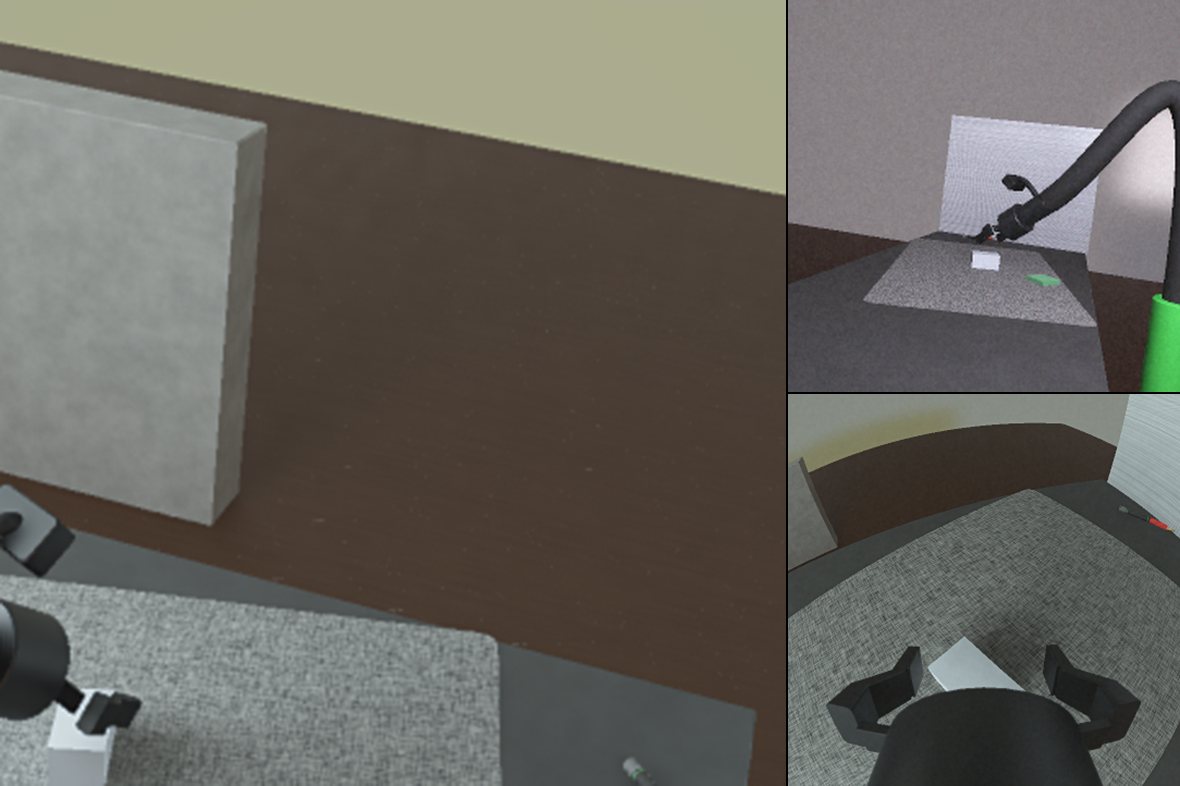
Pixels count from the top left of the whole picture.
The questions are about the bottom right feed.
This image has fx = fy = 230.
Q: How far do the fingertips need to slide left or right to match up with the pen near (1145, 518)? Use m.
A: That's 0.316m right.
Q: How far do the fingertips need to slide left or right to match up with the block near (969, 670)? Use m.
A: That's 0.010m left.
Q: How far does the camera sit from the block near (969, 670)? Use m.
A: Close to 0.170m.
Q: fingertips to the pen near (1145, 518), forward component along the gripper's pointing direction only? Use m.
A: 0.257m from the fingertips.
